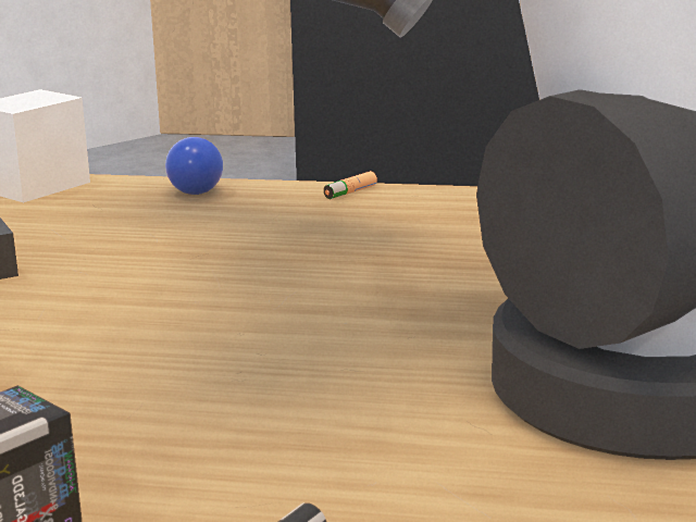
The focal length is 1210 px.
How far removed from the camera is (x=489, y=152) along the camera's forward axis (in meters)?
0.521

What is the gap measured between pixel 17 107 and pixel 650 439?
1.742 ft

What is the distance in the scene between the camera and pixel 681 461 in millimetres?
497

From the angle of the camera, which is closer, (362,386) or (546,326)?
(546,326)

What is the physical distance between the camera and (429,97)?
288.5cm

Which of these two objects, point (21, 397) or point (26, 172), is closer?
point (21, 397)

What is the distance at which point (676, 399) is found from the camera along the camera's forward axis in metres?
0.484

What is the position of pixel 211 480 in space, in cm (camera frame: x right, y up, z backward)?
(-5.5, -8.9, -49.0)

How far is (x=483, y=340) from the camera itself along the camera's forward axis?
2.012 ft

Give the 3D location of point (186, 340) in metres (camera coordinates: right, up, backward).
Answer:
(-0.083, -0.041, -0.620)

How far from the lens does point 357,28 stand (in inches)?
112.50

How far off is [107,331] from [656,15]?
1.053 ft

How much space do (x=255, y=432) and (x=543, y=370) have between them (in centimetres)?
12.7

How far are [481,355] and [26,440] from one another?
27.9 cm

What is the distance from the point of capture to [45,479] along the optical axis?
1.248 ft

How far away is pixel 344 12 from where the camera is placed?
9.349 feet

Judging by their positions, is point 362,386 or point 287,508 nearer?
point 287,508

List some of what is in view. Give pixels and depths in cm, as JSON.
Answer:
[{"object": "ball", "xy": [194, 165], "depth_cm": 83.4}, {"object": "block", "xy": [41, 145], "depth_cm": 85.0}, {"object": "battery", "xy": [349, 185], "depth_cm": 84.7}]
